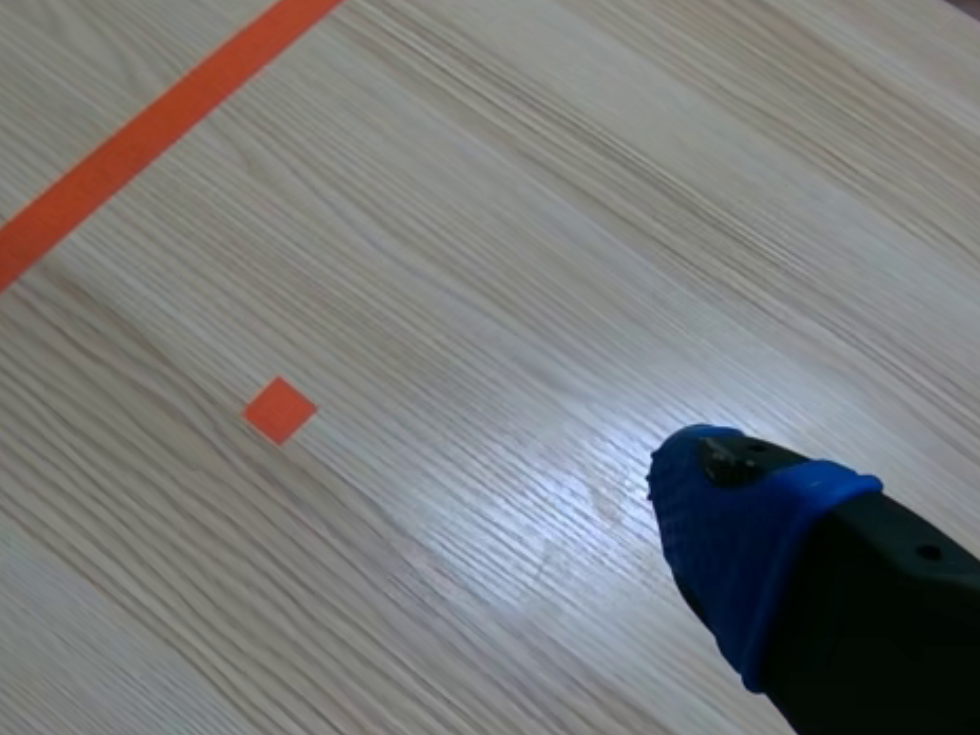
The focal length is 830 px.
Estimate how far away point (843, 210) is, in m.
0.38
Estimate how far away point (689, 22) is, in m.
0.40
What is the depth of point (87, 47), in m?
0.34
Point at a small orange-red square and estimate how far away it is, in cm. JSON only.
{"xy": [281, 406], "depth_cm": 30.3}
